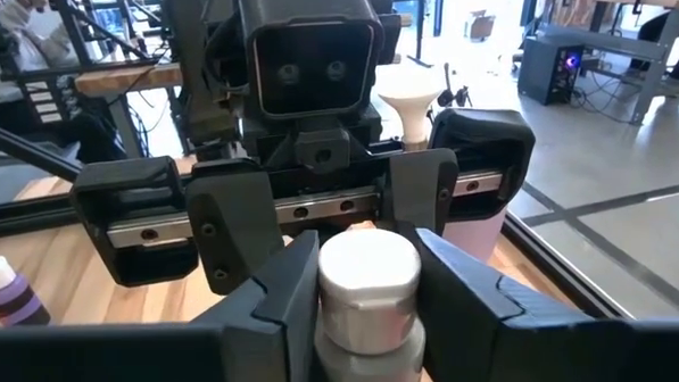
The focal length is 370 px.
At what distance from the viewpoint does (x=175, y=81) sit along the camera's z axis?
1.410 meters

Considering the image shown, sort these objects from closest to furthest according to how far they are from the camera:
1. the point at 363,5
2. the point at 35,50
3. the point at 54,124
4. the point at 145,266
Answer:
the point at 363,5 < the point at 145,266 < the point at 35,50 < the point at 54,124

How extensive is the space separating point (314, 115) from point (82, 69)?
161.1 centimetres

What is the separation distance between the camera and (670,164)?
2.203 m

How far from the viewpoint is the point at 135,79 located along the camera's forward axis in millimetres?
1380

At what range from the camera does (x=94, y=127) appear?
1486 mm

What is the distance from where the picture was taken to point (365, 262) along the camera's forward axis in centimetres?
9.5

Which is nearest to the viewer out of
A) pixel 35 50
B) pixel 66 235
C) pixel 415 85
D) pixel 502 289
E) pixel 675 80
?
pixel 502 289

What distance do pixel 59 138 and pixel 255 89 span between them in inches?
69.27

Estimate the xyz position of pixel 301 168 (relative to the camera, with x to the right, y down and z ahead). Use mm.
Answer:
(-15, -9, 152)

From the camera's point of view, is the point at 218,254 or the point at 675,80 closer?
the point at 218,254

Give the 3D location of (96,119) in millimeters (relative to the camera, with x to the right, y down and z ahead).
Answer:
(-985, -288, 1474)

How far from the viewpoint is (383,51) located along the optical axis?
0.144m

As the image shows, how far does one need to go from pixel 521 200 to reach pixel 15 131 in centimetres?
235.8

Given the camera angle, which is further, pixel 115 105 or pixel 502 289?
pixel 115 105

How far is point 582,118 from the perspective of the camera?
287.0 centimetres

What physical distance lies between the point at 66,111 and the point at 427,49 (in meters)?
3.862

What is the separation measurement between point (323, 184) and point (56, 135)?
176.5 cm

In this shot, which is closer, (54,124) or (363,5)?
(363,5)

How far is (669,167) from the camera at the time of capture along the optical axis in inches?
85.29

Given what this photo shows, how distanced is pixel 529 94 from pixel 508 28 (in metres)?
1.458

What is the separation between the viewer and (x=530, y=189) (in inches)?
82.47

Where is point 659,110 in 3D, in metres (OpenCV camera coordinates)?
(2.515, -0.630, 2.872)
